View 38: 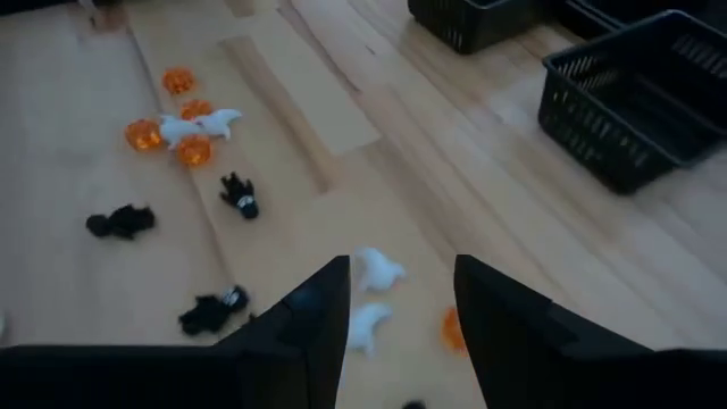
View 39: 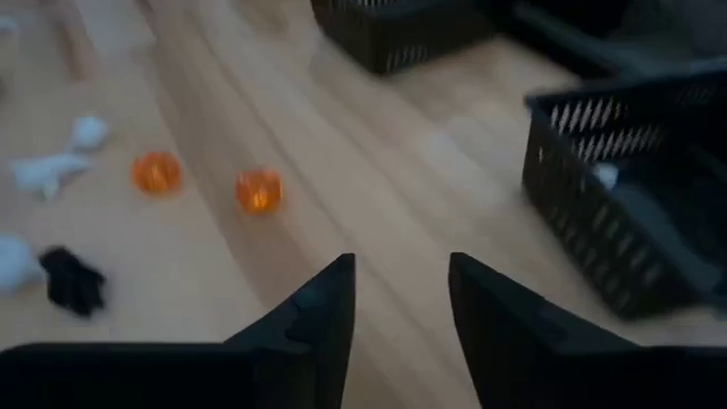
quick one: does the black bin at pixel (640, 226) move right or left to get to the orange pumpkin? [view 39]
left

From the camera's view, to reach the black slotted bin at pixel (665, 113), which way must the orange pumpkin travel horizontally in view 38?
right

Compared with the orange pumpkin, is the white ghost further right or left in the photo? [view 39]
left

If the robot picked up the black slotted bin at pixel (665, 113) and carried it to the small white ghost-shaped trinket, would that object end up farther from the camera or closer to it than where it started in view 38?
closer

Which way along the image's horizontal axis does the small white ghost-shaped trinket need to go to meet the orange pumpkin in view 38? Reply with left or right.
left

